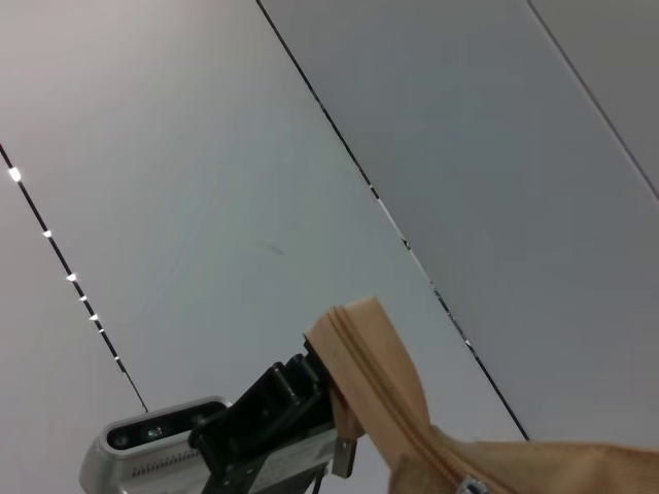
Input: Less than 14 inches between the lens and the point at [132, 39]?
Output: Nope
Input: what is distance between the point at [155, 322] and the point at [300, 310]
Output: ~7.2 inches
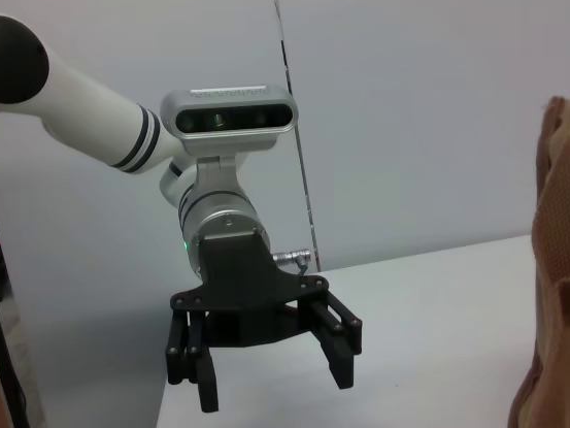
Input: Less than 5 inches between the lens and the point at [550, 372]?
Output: Nope
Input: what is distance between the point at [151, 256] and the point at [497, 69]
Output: ~20.9 inches
